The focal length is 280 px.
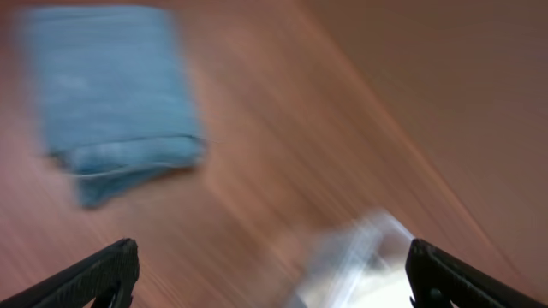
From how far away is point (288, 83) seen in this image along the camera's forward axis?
1.699ft

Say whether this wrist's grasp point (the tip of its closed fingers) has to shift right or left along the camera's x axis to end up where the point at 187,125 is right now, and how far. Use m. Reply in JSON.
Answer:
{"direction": "left", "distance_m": 0.119}

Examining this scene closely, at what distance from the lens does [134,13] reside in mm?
397

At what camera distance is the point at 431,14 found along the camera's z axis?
401mm

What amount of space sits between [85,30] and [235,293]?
0.406 m

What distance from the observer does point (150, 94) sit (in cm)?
36.3

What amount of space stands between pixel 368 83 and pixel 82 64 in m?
0.476

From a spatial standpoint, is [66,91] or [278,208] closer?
[66,91]

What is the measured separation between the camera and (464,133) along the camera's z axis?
1.613ft

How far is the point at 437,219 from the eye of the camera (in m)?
0.573

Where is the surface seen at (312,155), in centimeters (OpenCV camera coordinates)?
(6.5, 0.1, 49.4)

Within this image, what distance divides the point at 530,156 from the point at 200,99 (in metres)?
0.538

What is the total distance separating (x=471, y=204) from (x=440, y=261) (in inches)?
25.14

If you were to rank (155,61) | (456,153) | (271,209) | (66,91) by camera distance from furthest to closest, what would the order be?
(456,153) > (271,209) > (155,61) > (66,91)

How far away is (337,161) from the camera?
0.513 m

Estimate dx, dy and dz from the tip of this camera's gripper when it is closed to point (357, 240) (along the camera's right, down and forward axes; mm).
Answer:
(106, 76, 257)

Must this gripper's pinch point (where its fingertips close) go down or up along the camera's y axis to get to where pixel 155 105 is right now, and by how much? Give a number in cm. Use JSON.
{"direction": "up", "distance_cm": 9.7}

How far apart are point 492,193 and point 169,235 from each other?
0.593 meters

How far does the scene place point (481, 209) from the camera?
0.580m

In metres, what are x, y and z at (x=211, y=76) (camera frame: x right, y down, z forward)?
(-0.106, -0.129, 0.458)

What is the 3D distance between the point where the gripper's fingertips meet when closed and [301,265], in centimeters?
36.2

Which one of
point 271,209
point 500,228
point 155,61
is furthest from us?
point 500,228

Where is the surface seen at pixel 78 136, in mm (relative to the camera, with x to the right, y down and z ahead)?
(-223, -21, 312)

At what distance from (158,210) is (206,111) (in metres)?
0.165

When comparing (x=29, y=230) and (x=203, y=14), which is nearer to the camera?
(x=29, y=230)

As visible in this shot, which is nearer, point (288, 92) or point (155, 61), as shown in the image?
point (155, 61)

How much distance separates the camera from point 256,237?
41.3 centimetres
